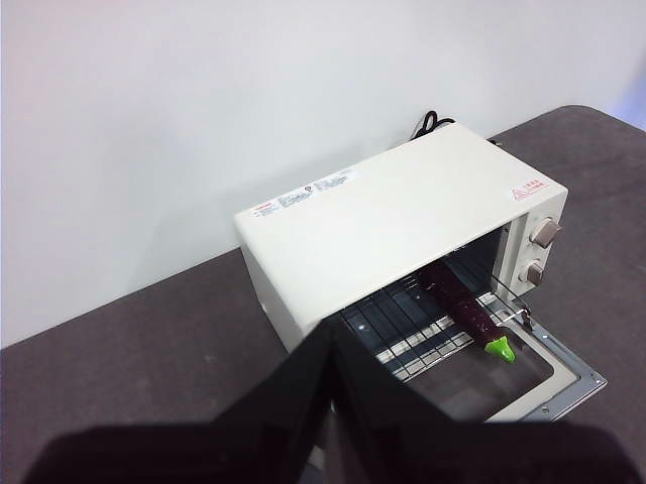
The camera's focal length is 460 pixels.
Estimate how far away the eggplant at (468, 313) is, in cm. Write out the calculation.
Actual size ≈ 3.7 cm
Edge pixels: (457, 324), (479, 304)
Size in pixels = √((479 - 457)² + (324 - 304)²) = 30 px
Distance from the camera = focal length · actual size / size in pixels = 460 · 3.7 / 30 = 56.7 cm
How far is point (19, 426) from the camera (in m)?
0.636
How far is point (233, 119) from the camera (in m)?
0.698
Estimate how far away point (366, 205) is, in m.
0.566
